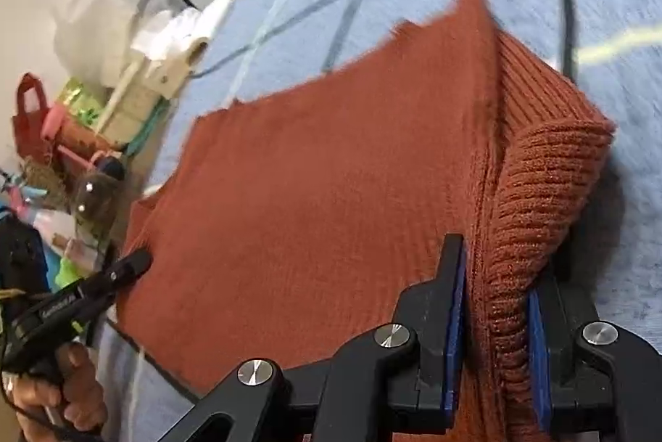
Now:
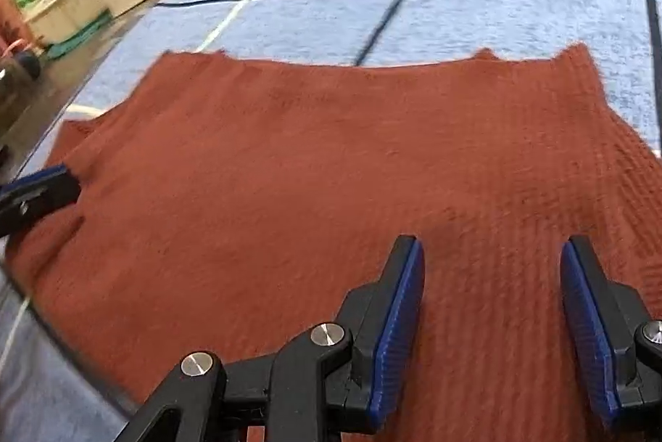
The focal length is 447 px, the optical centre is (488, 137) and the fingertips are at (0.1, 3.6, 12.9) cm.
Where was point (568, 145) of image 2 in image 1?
[460, 83]
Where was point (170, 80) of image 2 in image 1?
[202, 140]
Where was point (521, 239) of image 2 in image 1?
[424, 182]
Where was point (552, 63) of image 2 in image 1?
[450, 13]
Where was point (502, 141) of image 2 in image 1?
[412, 102]
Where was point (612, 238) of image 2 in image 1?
[482, 157]
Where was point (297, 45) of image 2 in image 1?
[289, 73]
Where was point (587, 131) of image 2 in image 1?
[473, 65]
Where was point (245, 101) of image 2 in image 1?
[251, 137]
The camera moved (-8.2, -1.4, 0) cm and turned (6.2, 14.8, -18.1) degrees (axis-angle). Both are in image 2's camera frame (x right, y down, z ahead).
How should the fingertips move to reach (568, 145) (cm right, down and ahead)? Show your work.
In image 1: (460, 83)
Lens distortion: small
Without the rotation = (460, 83) rotated by (-6.2, -14.8, 18.1) degrees = (354, 105)
Disparity in x = 354 − 568 = -214 px
Pixels from centre = 354 − 488 = -134 px
Depth = (focal length × move right − pixels from centre × move ahead) / disparity = (447 × (-8.2) − (-134) × 0) / (-214) = (-3665.4 − 0) / (-214) = -3665.4 / (-214) = 17.1 cm
Right of the camera = (x − centre x) × depth / focal length = (568 − 488) × 17.1 / 447 = 3.1 cm
Down from the camera = (y − centre y) × depth / focal length = (145 − 137) × 17.1 / 447 = 0.3 cm
From the fingertips = (right, down, depth) − fingertips = (3.1, 0.3, 17.1) − (0.1, 3.6, 12.9) = (3.0, -3.3, 4.2) cm
Would closing now pinch that exact spot? no
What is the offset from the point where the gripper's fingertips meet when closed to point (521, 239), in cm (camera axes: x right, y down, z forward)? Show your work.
In image 1: (424, 182)
Lens distortion: small
Without the rotation = (424, 182) rotated by (-6.2, -14.8, 18.1) degrees = (278, 193)
Disparity in x = 278 − 521 = -243 px
Pixels from centre = 278 − 488 = -210 px
Depth = (focal length × move right − pixels from centre × move ahead) / disparity = (447 × (-8.2) − (-210) × 0) / (-243) = (-3665.4 − 0) / (-243) = -3665.4 / (-243) = 15.1 cm
Right of the camera = (x − centre x) × depth / focal length = (521 − 488) × 15.1 / 447 = 1.1 cm
Down from the camera = (y − centre y) × depth / focal length = (239 − 137) × 15.1 / 447 = 3.4 cm
From the fingertips = (right, down, depth) − fingertips = (1.1, 3.4, 15.1) − (0.1, 3.6, 12.9) = (1.0, -0.2, 2.2) cm
Would closing now pinch that exact spot? no
